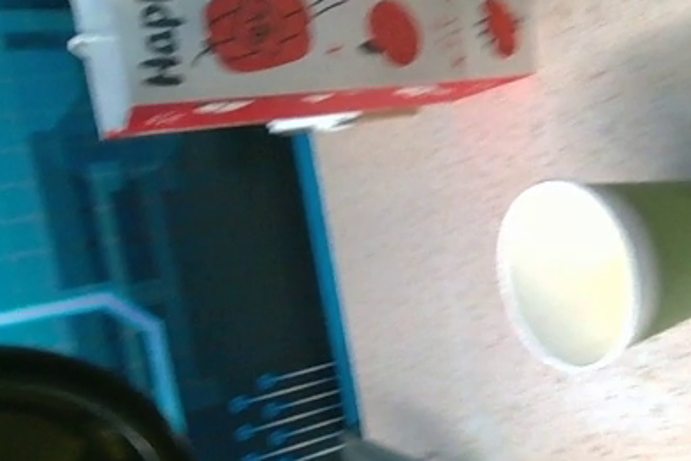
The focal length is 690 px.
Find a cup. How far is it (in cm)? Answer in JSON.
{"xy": [603, 266], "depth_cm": 34.5}
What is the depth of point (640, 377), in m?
0.431
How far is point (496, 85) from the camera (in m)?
0.493
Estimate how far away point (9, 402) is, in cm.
15.0
